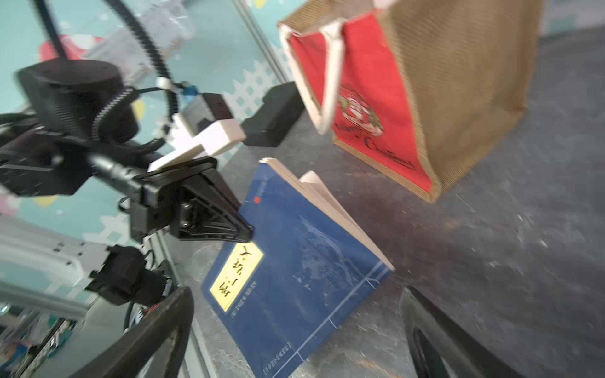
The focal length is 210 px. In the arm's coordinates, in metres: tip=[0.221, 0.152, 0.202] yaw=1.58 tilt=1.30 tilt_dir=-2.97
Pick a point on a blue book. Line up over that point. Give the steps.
Blue book: at (284, 285)
Where the gripper would land: (397, 366)
Offset right in the image: about -0.060 m
Offset up in the image: about 0.045 m
Image right, in the arm's axes = (cos(yaw), sin(yaw)) = (cos(1.58), sin(1.58)) = (-0.009, 1.000)
Image up, in the arm's axes = (-sin(yaw), cos(yaw)) = (-1.000, -0.009)
Move = offset right * image right + offset up * image up = -0.060 * (-0.009, 1.000) + 0.045 * (-1.000, -0.009) = (-0.044, -0.060) m
Goal = tip + move = (0.221, 0.152) + (-0.044, -0.060) = (0.177, 0.092) m
Length of the move = sqrt((-0.044)^2 + (-0.060)^2) = 0.074 m
Lined up before moving (within 0.02 m)? 0.074 >= 0.02, so no
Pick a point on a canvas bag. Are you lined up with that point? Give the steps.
Canvas bag: at (412, 74)
Where the gripper would land: (397, 366)
Offset right in the image: about 0.102 m
Offset up in the image: about 0.157 m
Image right, in the arm's axes = (cos(yaw), sin(yaw)) = (cos(1.58), sin(1.58)) = (-0.009, 1.000)
Image up, in the arm's axes = (-sin(yaw), cos(yaw)) = (-1.000, -0.009)
Move = offset right * image right + offset up * image up = 0.102 * (-0.009, 1.000) + 0.157 * (-1.000, -0.009) = (-0.158, 0.101) m
Goal = tip + move = (0.221, 0.152) + (-0.158, 0.101) = (0.063, 0.253) m
Length of the move = sqrt((-0.158)^2 + 0.101^2) = 0.188 m
Lined up (within 0.02 m)? 0.188 >= 0.02, so no
